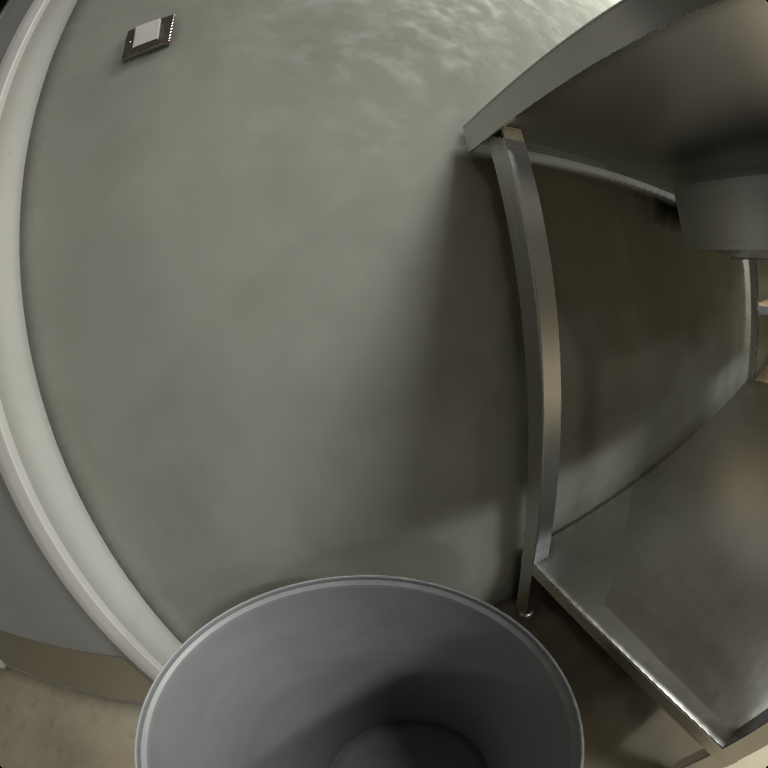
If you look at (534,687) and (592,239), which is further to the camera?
(592,239)

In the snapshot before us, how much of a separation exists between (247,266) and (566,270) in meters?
0.47

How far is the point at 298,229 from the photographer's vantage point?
1.140ft

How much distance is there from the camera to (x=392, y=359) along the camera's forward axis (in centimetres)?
41.0

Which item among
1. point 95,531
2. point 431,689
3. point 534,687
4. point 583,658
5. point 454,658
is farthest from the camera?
point 583,658

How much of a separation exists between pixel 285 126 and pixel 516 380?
483 mm

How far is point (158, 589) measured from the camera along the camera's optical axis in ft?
1.26

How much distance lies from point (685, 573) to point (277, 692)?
62.8 cm

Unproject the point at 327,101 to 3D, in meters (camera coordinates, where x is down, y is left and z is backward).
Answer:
(-0.374, 0.075, -0.314)

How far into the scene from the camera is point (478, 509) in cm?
50.0

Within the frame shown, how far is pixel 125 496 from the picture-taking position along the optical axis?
1.141 ft

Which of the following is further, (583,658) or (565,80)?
(583,658)

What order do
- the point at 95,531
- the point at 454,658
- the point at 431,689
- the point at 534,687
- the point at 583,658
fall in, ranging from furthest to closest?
the point at 583,658, the point at 95,531, the point at 431,689, the point at 454,658, the point at 534,687

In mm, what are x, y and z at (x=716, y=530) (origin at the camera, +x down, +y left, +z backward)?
(279, -633, -341)

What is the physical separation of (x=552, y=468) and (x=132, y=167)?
717 mm

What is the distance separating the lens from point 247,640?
23.7 centimetres

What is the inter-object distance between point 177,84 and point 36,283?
1.116ft

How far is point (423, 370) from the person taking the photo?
1.390 feet

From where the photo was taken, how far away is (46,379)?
284 millimetres

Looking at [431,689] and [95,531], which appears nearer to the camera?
[431,689]

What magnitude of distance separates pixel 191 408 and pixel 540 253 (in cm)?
47.1

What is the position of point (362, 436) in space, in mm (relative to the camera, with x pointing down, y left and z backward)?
(68, 28, -421)

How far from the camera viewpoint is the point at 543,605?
1.777ft
